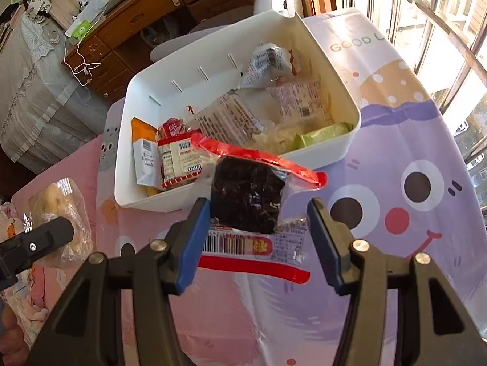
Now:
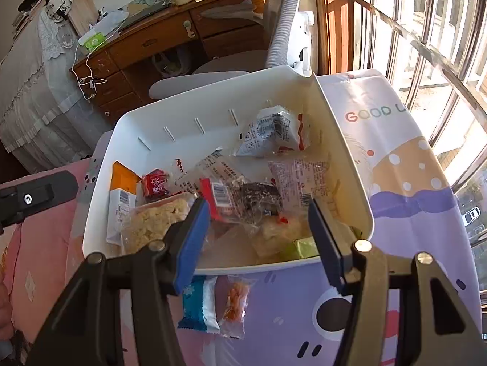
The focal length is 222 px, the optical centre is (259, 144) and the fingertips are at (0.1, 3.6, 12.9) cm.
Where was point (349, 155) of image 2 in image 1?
[336, 73]
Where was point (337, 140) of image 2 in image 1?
[324, 63]
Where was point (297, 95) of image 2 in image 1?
[285, 33]
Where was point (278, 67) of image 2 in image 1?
[264, 12]
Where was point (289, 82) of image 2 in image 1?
[277, 23]
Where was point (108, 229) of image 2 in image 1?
[136, 174]
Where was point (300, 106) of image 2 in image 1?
[289, 43]
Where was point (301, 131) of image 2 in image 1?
[293, 61]
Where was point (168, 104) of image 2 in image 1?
[172, 59]
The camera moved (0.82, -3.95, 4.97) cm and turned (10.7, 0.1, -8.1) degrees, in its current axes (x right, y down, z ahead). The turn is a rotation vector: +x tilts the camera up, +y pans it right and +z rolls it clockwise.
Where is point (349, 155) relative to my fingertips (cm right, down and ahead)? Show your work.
Same point in image 1: (336, 73)
Lens distortion: too large to triangulate
Depth ≈ 18.8 cm
Right of the camera ≈ 8.2 cm
Down from the camera ≈ 1.0 cm
Offset = (right, down, depth) - fingertips = (8.2, 1.0, 18.8) - (0.1, 3.6, 12.9) = (8.1, -2.6, 5.9) cm
If I closed now, would that point be between the fingertips? no
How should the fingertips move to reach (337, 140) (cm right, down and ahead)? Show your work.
Same point in image 1: (324, 63)
Lens distortion: too large to triangulate
Depth ≈ 21.9 cm
Right of the camera ≈ 8.1 cm
Down from the camera ≈ -0.5 cm
Offset = (right, down, depth) - fingertips = (8.1, -0.5, 21.9) - (0.1, 3.6, 12.9) = (8.0, -4.1, 9.0) cm
If I closed now, would that point be between the fingertips? no
